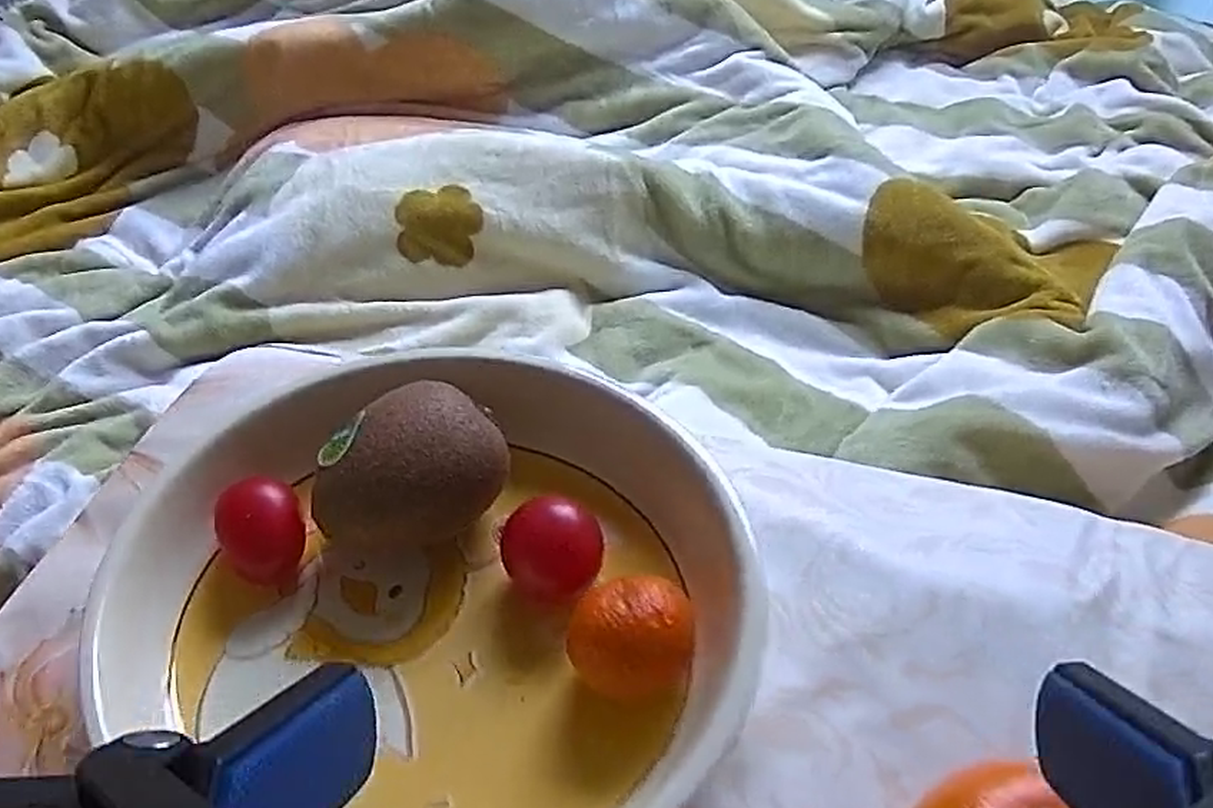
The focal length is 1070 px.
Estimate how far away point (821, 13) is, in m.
0.944
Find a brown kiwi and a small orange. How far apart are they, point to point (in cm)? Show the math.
Brown kiwi: pixel (416, 464), depth ≈ 29.5 cm
Small orange: pixel (631, 625), depth ≈ 26.9 cm
Difference across the image ≈ 7.4 cm
Depth difference = 29.5 - 26.9 = 2.6 cm
Distance = √(difference across the image² + depth difference²) = √(7.4² + 2.6²) = 7.8 cm
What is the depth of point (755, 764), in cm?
27.6
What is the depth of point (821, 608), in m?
0.313
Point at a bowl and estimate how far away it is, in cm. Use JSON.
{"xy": [568, 425], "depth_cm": 33.8}
